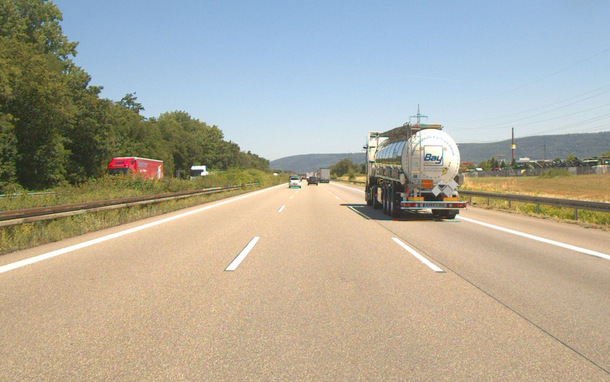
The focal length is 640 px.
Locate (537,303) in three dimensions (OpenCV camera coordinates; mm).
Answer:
(2900, 1335, 7929)

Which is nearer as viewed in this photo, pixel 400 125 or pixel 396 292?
pixel 396 292

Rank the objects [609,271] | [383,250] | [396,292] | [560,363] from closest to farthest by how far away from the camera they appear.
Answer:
1. [560,363]
2. [396,292]
3. [609,271]
4. [383,250]

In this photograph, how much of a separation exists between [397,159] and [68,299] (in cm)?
1835

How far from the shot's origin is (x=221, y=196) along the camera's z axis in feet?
143

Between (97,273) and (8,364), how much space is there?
4993 mm

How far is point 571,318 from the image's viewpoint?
23.4 ft

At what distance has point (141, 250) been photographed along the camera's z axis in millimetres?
13590

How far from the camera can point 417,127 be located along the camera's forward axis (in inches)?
937

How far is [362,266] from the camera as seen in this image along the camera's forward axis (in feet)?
36.3

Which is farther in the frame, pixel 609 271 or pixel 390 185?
pixel 390 185

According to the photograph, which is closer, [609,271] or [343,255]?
[609,271]

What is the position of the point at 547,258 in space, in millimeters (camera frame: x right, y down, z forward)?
(4720, 1248, 12366)

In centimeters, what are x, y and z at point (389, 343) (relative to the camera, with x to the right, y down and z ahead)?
(80, 137, 606)

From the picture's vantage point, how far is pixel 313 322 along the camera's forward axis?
6836 millimetres

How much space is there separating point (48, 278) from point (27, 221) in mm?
5517

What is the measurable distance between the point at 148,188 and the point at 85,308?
2073 centimetres

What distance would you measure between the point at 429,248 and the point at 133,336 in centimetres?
891

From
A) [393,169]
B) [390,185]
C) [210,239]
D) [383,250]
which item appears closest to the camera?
[383,250]

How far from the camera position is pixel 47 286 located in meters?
9.11

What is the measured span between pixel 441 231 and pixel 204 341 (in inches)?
524

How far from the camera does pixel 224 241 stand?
1526 centimetres

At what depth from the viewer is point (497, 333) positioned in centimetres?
637
